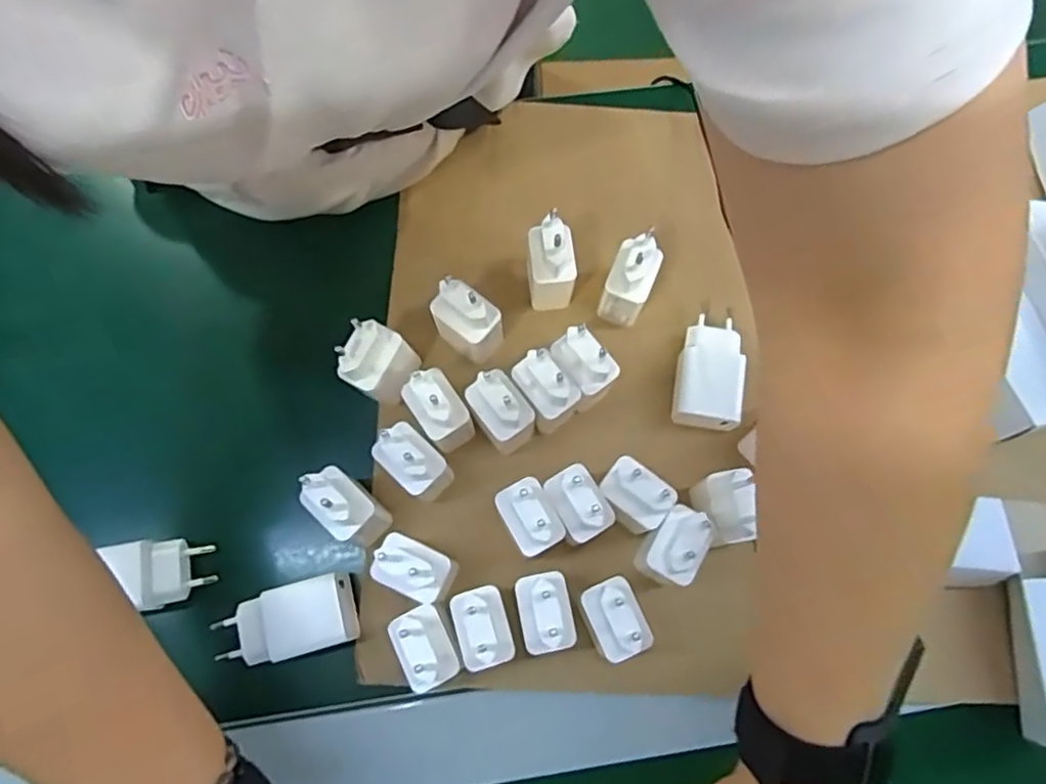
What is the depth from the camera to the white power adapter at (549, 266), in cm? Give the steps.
Edge pixels: (550, 210), (557, 309)
Real size across the view ~ 6.3 cm
Size in the image = sqrt((557 - 550)**2 + (309 - 210)**2) = 99 px
Focal length ~ 650 px
Distance from the camera = focal length * real size / size in the image = 650 * 6.3 / 99 = 41.4 cm
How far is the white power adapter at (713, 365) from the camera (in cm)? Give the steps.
Edge pixels: (729, 317), (717, 430)
Real size across the view ~ 7.3 cm
Size in the image = sqrt((729 - 717)**2 + (430 - 317)**2) = 114 px
Distance from the camera = focal length * real size / size in the image = 650 * 7.3 / 114 = 41.6 cm
